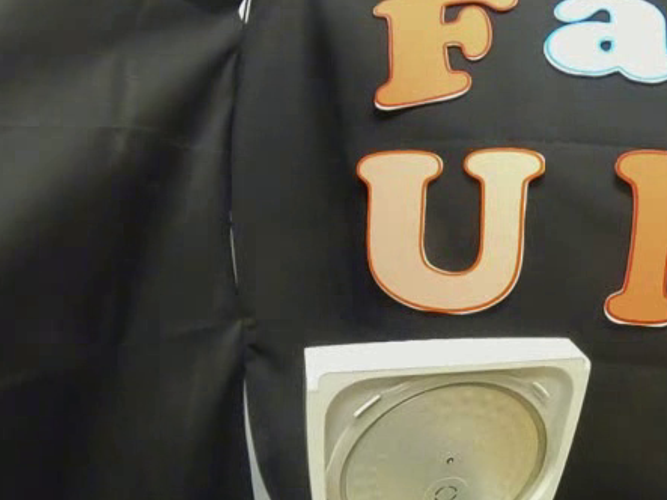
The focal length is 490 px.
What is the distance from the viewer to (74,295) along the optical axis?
2.119ft

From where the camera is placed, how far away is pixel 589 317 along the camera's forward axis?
0.624m

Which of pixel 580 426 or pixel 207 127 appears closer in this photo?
pixel 580 426

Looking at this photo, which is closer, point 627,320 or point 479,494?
point 479,494

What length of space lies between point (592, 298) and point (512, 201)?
0.209 m

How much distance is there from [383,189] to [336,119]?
193 mm

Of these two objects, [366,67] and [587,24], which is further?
[366,67]

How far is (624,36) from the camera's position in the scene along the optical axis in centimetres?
62.6

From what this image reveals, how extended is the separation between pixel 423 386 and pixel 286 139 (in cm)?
69.4

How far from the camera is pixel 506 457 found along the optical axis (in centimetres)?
33.8

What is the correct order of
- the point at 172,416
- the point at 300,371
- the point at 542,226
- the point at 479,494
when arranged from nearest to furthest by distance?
the point at 479,494, the point at 542,226, the point at 172,416, the point at 300,371

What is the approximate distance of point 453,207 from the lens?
742 mm

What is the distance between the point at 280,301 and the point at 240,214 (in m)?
0.204

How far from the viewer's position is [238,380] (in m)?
0.895

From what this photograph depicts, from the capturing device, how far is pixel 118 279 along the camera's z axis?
71.7 centimetres

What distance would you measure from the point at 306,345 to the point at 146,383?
300mm

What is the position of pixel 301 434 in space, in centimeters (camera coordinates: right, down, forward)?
(-7.4, 38.7, 85.1)

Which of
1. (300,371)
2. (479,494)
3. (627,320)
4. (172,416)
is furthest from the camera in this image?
(300,371)

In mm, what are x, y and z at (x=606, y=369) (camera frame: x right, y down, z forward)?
(398, 195, 604)

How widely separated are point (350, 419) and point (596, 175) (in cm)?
56.6

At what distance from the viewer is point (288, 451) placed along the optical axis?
87.0 centimetres

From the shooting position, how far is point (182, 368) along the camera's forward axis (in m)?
0.798

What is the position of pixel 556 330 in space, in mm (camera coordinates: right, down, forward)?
(329, 132, 647)
